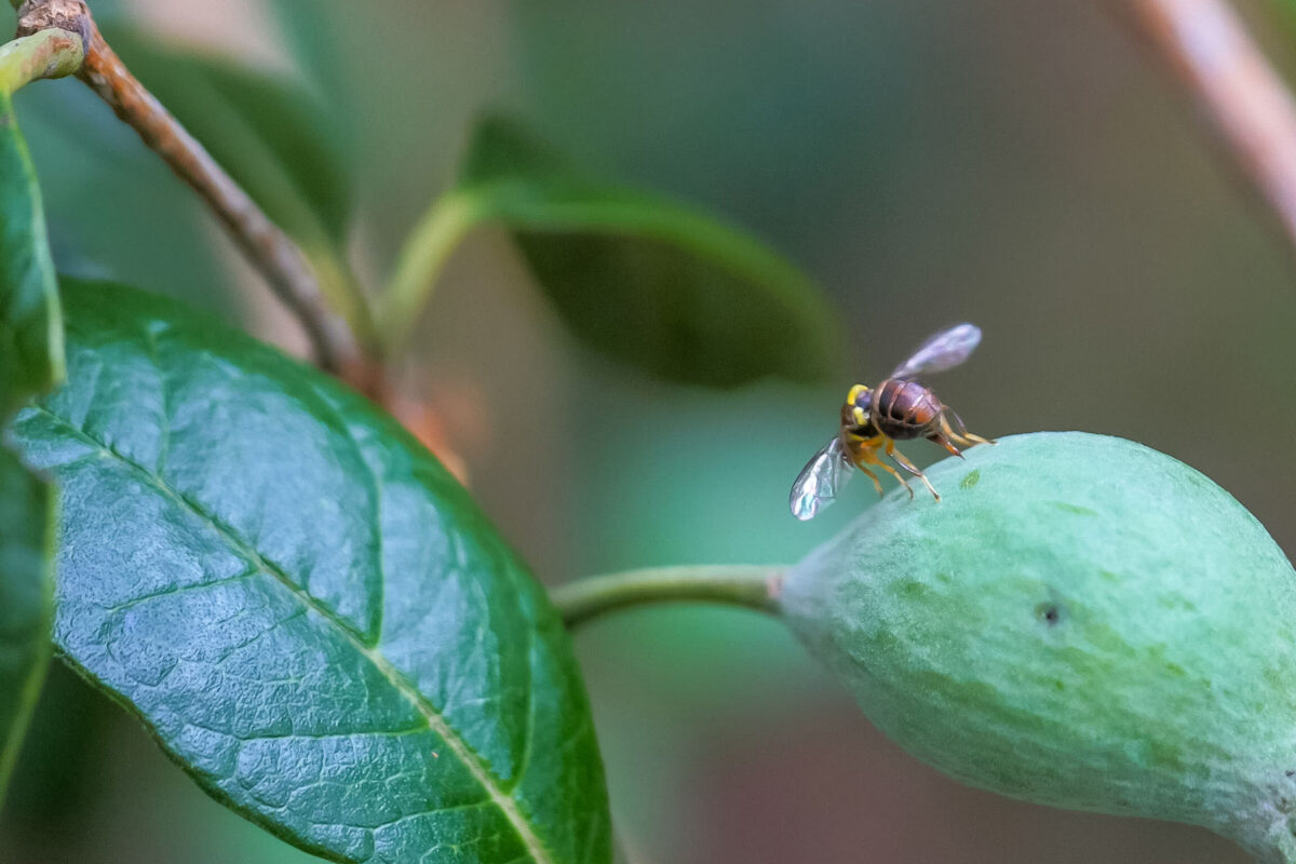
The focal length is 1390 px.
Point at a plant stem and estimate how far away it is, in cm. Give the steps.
Pixel: (670, 589)
Edges: (553, 598), (782, 580)
Apparent span = √((782 - 553)² + (598 - 580)²) = 230 px
Physical span ≈ 1.0 cm
Distance = focal length · physical span / apparent span = 1390 · 1.0 / 230 = 6.0 cm
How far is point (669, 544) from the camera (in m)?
0.109
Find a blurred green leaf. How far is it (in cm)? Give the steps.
Pixel: (630, 268)
Edges: (443, 199), (836, 354)
Apparent span = √((836 - 443)² + (354 - 199)²) = 422 px
Physical span ≈ 2.8 cm
Distance = focal length · physical span / apparent span = 1390 · 2.8 / 422 = 9.2 cm
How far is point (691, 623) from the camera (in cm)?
10.7
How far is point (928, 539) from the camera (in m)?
0.050
